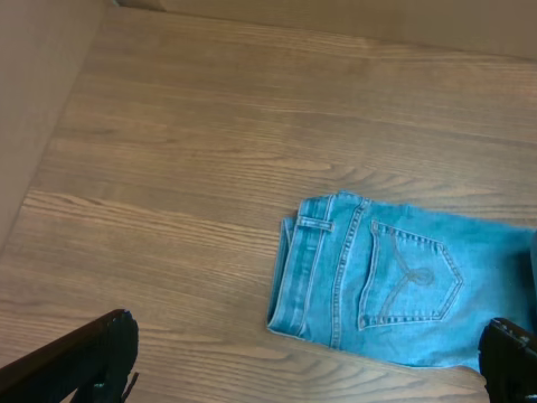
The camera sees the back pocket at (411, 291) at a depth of 0.499 m.
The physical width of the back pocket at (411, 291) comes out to 0.127 m.
